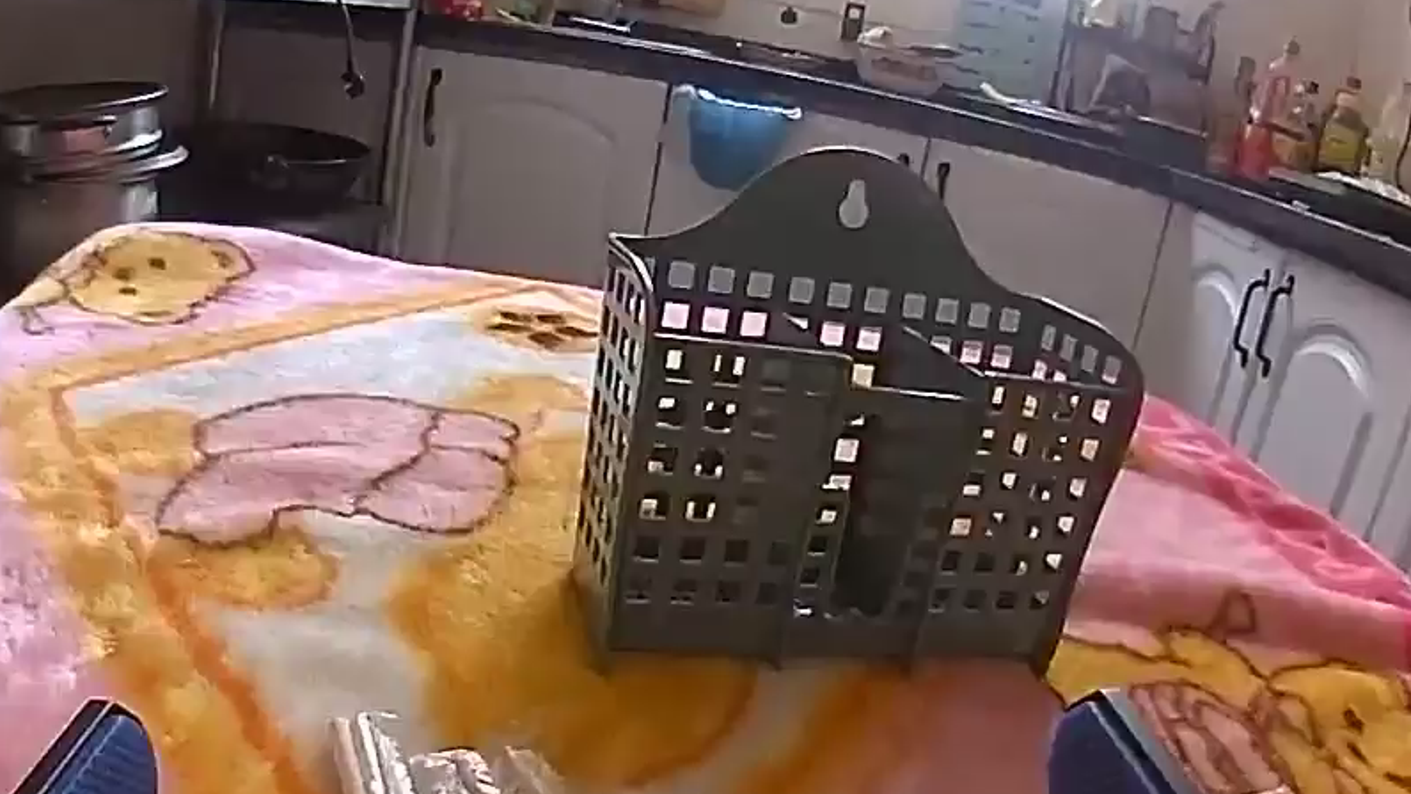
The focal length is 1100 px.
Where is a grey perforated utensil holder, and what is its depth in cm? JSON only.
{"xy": [858, 448], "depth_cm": 33.7}
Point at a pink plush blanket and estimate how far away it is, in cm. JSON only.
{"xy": [247, 487], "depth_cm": 40.8}
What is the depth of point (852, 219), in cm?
37.5
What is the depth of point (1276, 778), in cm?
31.1
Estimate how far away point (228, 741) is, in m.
0.270
